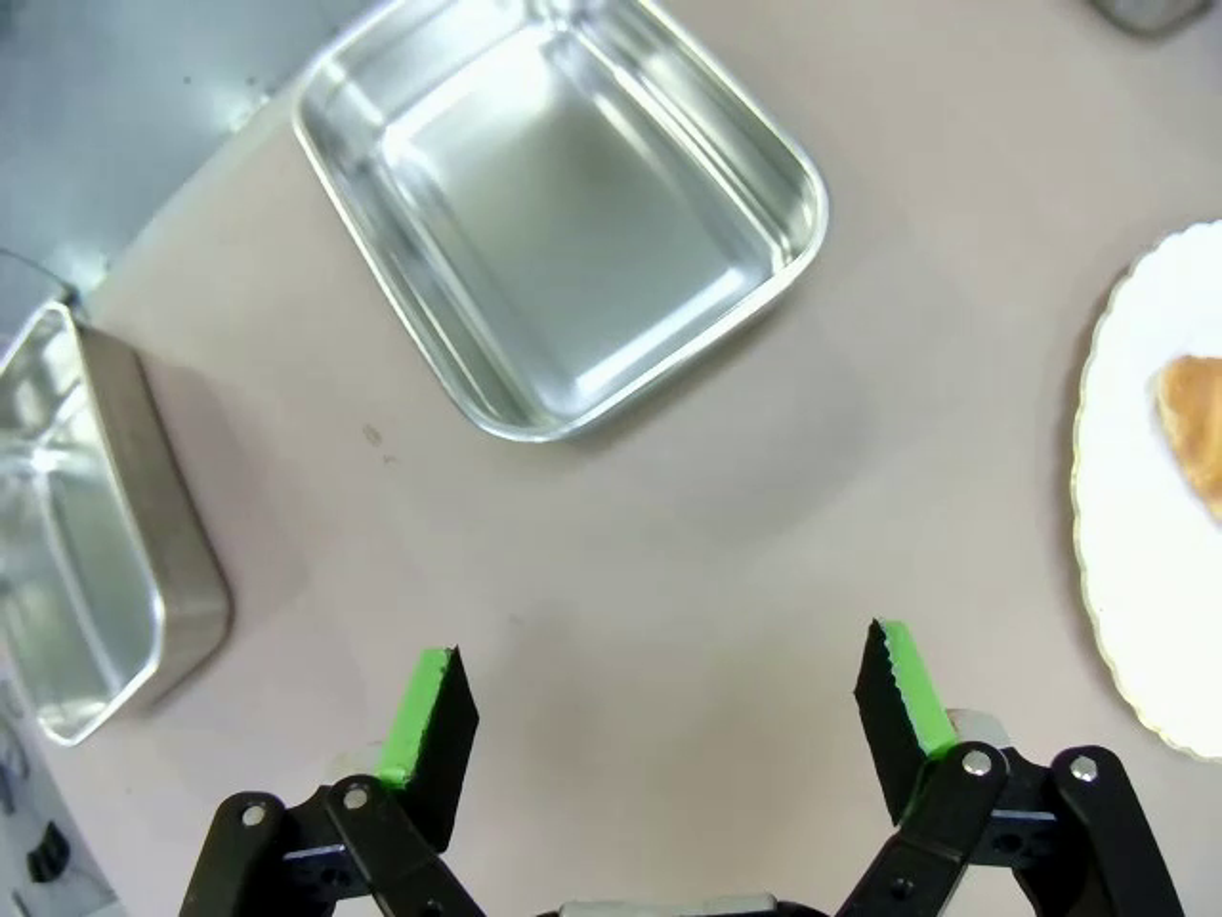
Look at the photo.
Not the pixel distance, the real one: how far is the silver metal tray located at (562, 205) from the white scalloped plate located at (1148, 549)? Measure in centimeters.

25.9

